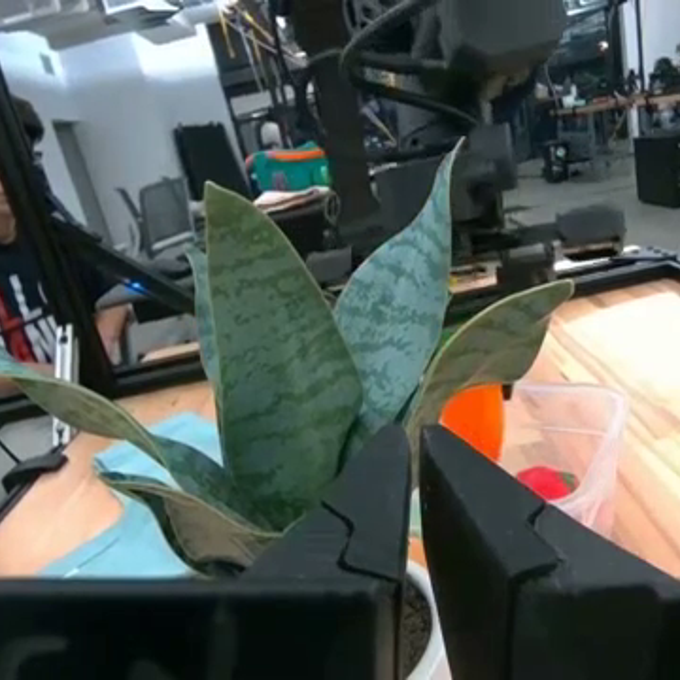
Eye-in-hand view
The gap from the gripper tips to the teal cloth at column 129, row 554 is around 15.6 in.
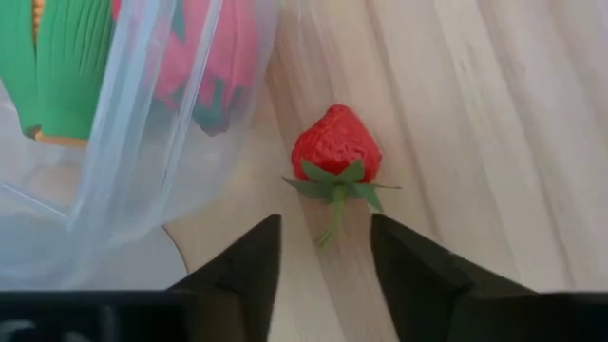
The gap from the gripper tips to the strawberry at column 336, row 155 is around 1.0 in.
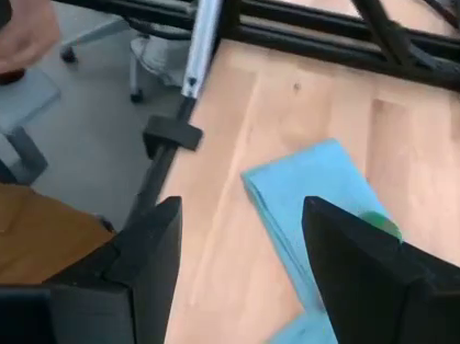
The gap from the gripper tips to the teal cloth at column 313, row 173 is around 10.9 in.
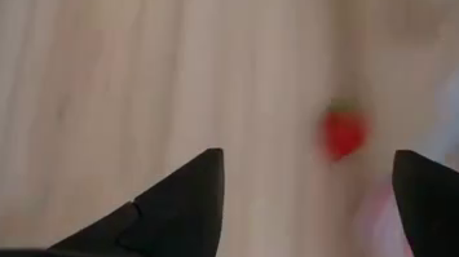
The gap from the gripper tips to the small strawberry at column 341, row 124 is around 7.8 in.
